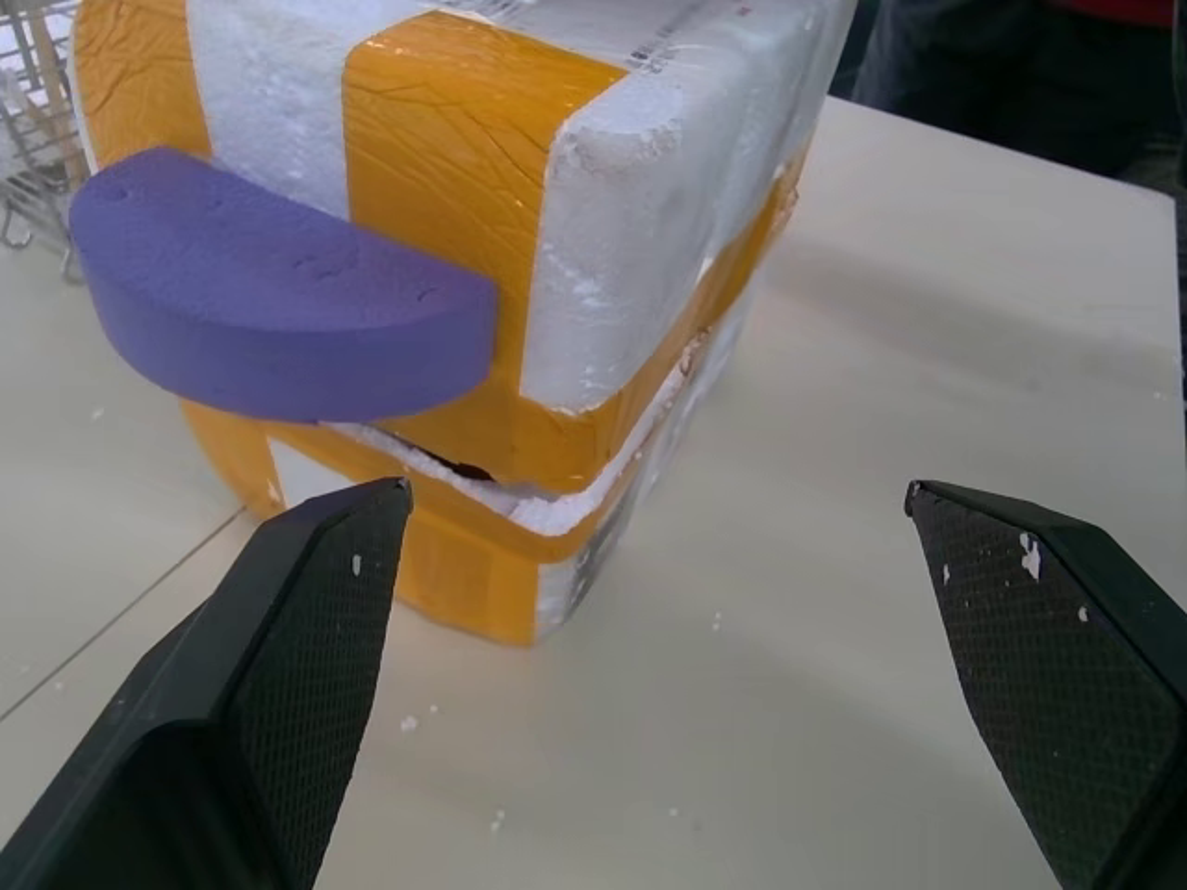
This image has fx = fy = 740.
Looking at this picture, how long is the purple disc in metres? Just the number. 0.077
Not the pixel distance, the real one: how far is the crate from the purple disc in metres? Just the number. 0.141
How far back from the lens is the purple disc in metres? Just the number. 0.127
